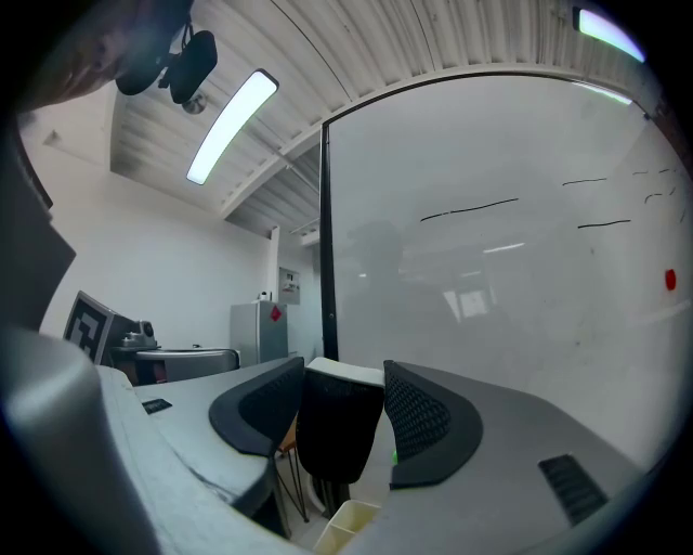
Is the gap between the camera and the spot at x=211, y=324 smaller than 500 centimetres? yep
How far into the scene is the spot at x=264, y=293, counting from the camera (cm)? 236.5 centimetres
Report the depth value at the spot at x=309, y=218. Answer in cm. 329.6 centimetres
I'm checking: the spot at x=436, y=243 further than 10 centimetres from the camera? yep
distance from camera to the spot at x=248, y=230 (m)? 3.008 metres
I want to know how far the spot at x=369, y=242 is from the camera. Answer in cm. 23.3 centimetres
